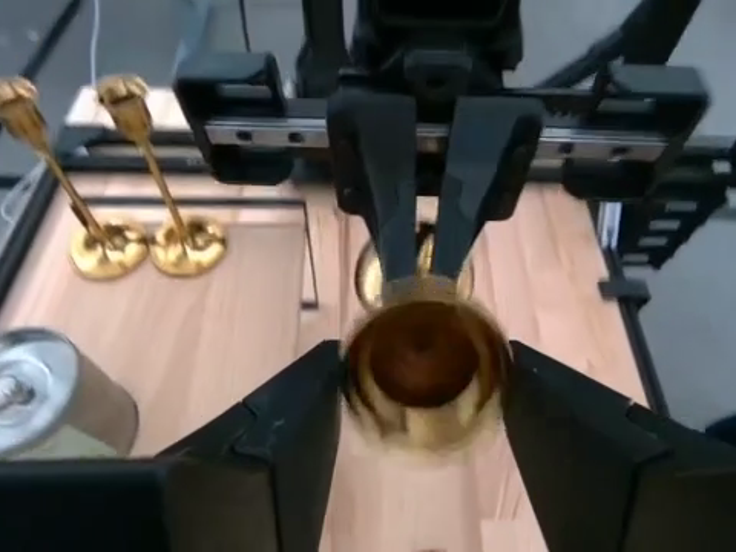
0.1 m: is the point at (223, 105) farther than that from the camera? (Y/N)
Y
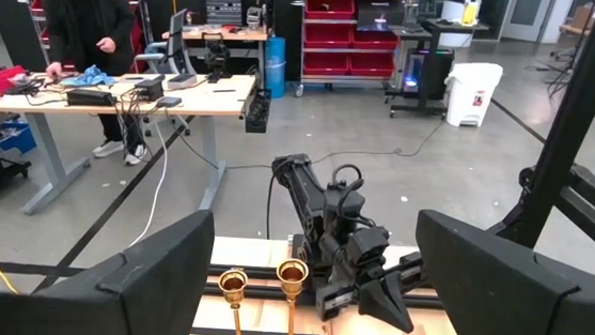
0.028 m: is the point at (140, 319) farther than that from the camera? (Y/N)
Y
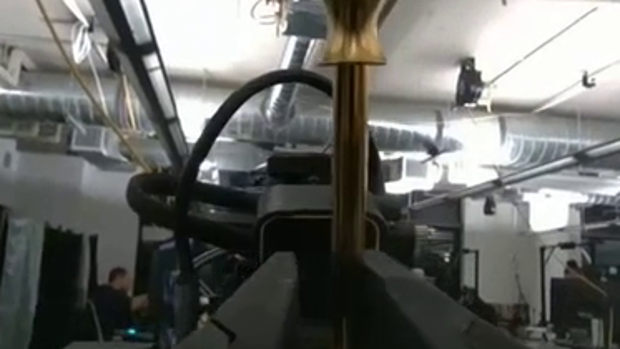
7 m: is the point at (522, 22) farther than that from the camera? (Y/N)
N
